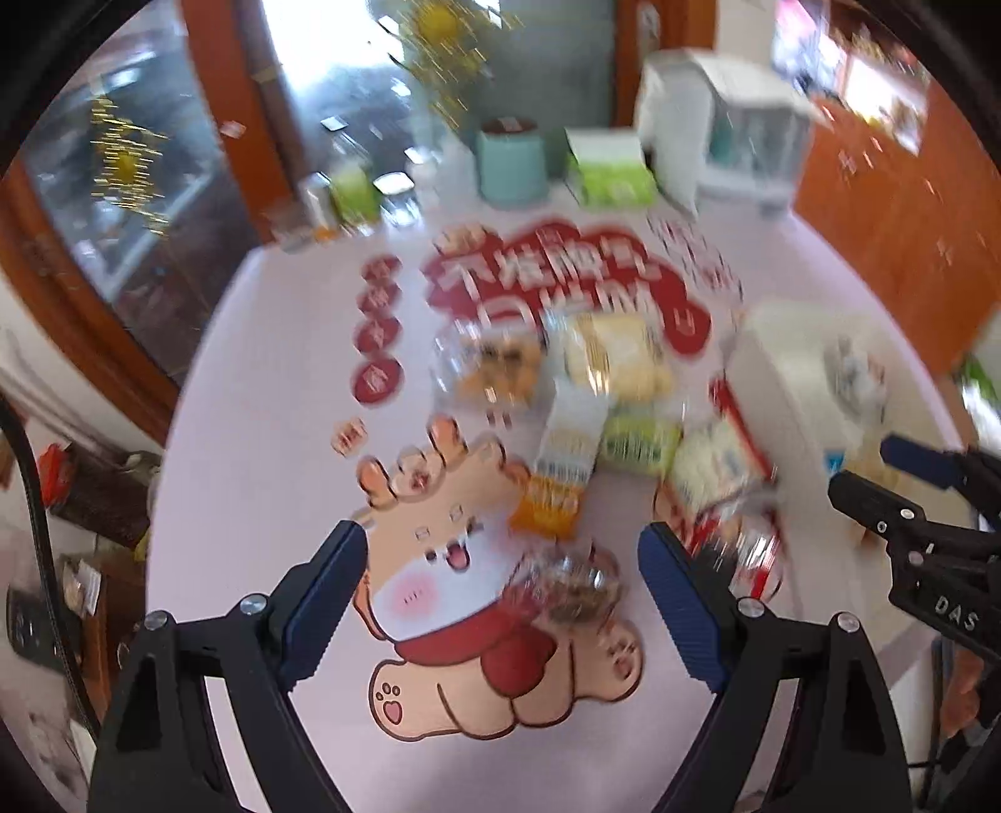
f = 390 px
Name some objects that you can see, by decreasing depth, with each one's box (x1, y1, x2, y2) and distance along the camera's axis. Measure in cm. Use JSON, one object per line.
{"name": "green bottle", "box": [326, 129, 380, 234], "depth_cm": 49.2}
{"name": "green tissue pack", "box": [566, 128, 657, 208], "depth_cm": 48.8}
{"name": "teal canister", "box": [478, 117, 549, 209], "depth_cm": 47.1}
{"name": "clear plastic snack package", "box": [544, 311, 674, 403], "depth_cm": 32.5}
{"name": "clear plastic snack package", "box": [432, 321, 544, 410], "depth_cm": 31.9}
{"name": "green snack packet", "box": [599, 412, 681, 477], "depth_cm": 29.1}
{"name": "clear plastic snack package", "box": [510, 379, 609, 540], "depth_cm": 28.3}
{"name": "clear plastic snack package", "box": [689, 487, 783, 601], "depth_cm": 26.7}
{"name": "clear plastic snack package", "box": [501, 544, 623, 624], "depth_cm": 26.5}

